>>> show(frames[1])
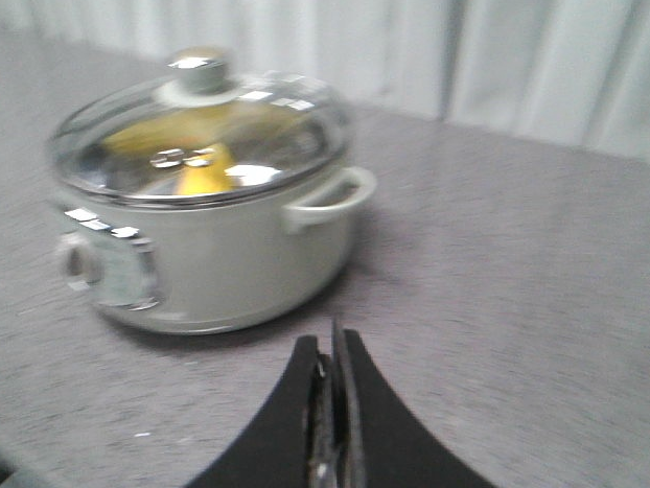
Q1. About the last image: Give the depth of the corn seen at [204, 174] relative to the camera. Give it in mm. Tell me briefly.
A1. Estimated at 349 millimeters.

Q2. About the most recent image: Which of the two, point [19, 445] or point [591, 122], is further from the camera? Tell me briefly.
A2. I think point [591, 122].

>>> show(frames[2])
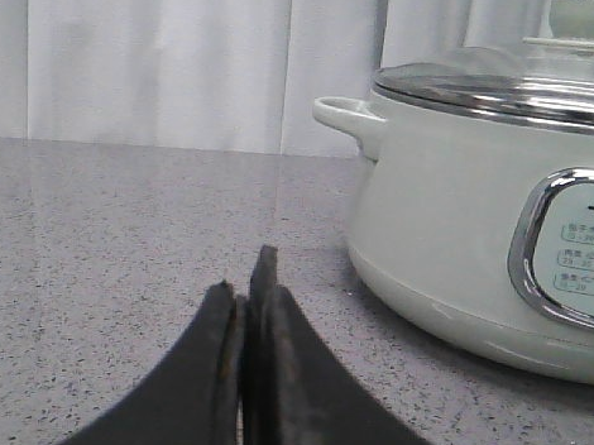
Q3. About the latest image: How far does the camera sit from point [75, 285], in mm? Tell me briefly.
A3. Maybe 391 millimeters.

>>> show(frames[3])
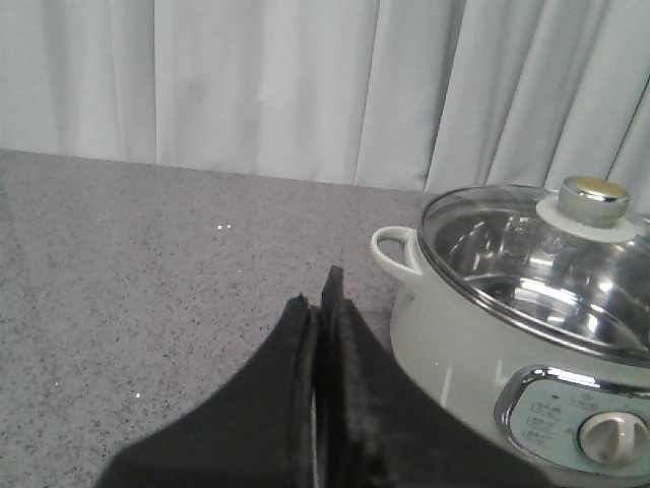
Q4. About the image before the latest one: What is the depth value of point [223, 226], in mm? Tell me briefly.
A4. 518 millimeters, roughly.

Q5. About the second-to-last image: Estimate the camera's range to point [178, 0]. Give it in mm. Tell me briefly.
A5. It's 731 millimeters away.

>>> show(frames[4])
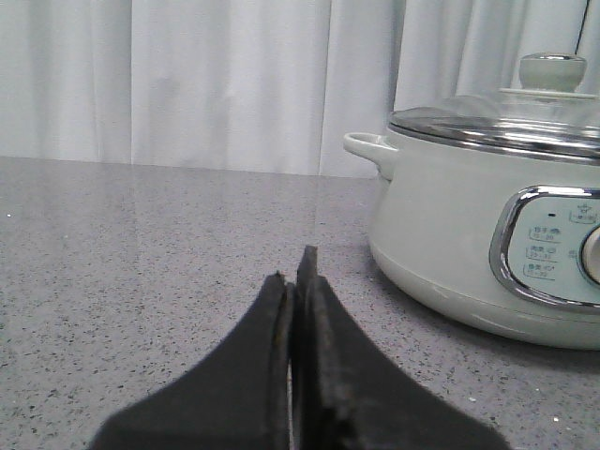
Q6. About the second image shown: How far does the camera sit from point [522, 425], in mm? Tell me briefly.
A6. About 292 millimeters.

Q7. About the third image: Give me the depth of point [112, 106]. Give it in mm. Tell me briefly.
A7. It's 759 millimeters away.

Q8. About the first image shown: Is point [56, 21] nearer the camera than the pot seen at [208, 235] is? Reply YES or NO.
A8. NO

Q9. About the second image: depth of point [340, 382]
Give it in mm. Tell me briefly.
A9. Around 86 millimeters.

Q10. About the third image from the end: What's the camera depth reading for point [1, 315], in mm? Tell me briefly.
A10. 347 millimeters.

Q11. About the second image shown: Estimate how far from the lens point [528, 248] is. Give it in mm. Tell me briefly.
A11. That's 294 millimeters.

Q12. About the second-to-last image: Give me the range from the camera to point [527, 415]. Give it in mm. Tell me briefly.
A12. That's 316 millimeters.

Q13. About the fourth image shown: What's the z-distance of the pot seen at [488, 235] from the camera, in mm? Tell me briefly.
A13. It's 292 millimeters away.

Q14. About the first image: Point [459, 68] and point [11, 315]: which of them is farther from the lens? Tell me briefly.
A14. Point [459, 68], I'd say.

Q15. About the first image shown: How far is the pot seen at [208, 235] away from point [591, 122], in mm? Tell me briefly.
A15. I'd say 546 millimeters.

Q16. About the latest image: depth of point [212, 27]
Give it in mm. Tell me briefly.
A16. Somewhere near 729 millimeters.

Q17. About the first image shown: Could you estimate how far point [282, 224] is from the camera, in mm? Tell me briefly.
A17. 362 millimeters from the camera.

